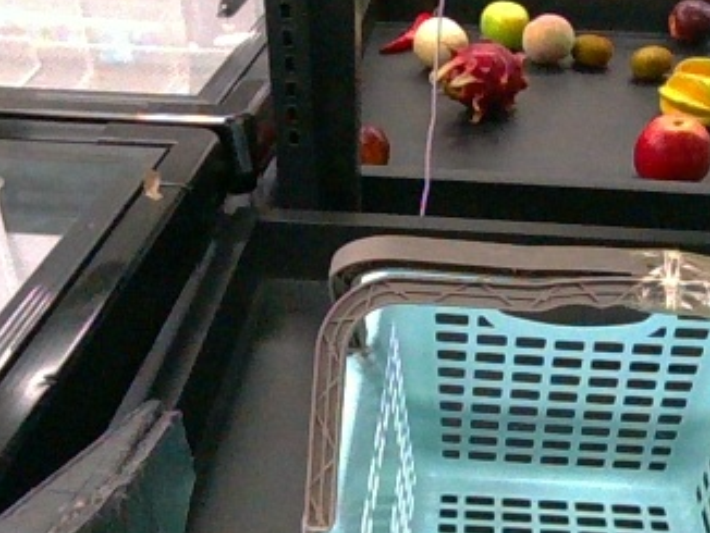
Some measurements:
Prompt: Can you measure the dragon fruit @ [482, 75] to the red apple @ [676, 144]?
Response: approximately 30.0 centimeters

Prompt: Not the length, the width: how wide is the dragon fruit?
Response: approximately 10.7 centimeters

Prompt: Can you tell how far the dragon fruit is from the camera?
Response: approximately 122.6 centimeters

